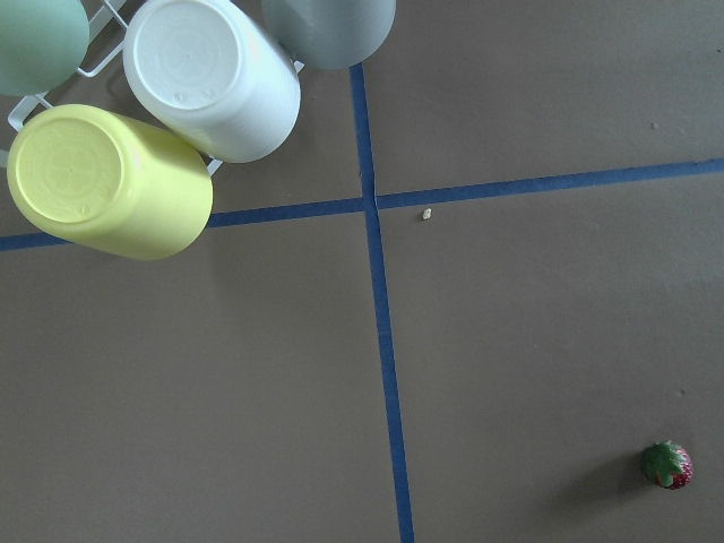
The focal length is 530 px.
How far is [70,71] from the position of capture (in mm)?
303

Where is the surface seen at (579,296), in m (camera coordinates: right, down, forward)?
(0.154, 0.016, 0.373)

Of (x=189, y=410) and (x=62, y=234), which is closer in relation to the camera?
(x=62, y=234)

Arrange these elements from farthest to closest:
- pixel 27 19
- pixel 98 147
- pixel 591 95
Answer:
pixel 591 95, pixel 27 19, pixel 98 147

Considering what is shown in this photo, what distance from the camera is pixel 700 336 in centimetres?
37.4

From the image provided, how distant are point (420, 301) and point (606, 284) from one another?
0.133m

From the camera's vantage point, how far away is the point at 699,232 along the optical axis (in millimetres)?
372

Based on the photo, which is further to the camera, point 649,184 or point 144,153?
point 649,184

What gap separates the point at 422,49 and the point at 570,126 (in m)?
0.118

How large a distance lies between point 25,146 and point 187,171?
7.1 centimetres

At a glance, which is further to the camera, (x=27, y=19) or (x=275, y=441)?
(x=275, y=441)

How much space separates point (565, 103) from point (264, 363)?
28.2 centimetres

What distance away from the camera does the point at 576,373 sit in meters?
0.374

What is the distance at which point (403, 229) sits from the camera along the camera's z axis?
0.373m

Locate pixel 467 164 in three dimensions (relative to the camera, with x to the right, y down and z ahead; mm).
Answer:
(74, -78, 372)

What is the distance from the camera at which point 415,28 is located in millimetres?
371

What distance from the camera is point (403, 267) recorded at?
0.374 m

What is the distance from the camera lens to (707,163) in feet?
1.218

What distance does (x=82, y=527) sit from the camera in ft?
1.238

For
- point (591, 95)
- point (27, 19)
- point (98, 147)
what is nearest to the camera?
point (98, 147)

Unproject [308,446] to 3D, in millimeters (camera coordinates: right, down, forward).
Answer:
(-39, 123, 376)

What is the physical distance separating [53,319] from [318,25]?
27.8cm

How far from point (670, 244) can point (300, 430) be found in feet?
0.965
